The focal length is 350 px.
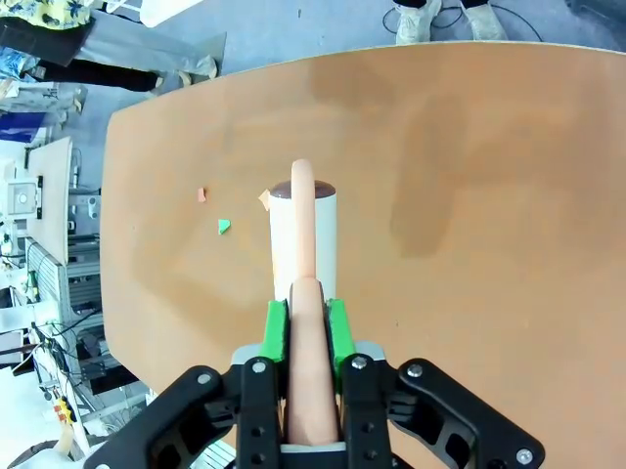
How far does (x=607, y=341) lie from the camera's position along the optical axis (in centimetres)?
23.8

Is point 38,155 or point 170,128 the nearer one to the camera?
point 170,128

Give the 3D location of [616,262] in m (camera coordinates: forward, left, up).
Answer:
(0.235, -0.274, -0.020)

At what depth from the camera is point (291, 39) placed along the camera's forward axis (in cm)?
137.7

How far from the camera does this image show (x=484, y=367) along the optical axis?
1.014 feet

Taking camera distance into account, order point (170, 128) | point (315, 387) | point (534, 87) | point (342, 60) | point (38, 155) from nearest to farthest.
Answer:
1. point (315, 387)
2. point (534, 87)
3. point (342, 60)
4. point (170, 128)
5. point (38, 155)

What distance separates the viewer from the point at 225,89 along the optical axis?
19.12 inches

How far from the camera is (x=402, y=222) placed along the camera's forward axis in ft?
1.16

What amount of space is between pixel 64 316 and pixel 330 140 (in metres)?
1.65

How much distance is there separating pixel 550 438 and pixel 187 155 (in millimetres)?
629

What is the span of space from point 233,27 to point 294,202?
1.81m

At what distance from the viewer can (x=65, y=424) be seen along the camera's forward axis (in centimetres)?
143.4

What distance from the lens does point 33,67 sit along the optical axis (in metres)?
1.32

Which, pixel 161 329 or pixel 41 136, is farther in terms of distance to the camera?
pixel 41 136

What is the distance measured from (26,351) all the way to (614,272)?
2669mm

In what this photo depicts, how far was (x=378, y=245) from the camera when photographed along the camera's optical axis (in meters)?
0.37

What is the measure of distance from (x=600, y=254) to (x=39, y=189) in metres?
2.33

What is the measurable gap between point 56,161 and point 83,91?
2270mm

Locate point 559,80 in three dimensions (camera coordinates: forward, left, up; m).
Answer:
(0.252, -0.234, 0.152)

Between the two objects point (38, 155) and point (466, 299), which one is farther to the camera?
point (38, 155)

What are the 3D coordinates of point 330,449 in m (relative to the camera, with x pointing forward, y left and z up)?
(0.090, -0.005, -0.061)

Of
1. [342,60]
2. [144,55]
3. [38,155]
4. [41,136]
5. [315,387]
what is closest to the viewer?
[315,387]

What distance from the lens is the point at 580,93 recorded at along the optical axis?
242mm
